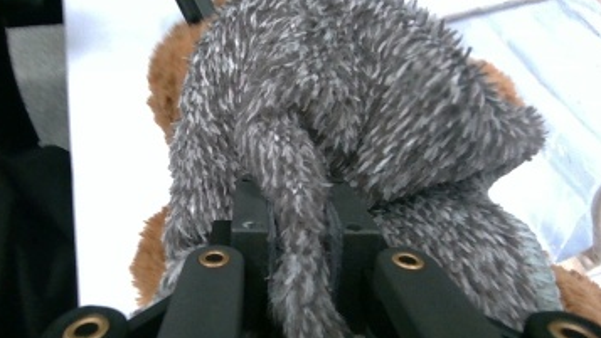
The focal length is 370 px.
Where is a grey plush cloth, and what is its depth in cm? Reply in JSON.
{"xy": [337, 89], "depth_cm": 9.4}
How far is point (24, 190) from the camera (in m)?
0.34
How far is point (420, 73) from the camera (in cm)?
9.4
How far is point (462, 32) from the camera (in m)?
0.33
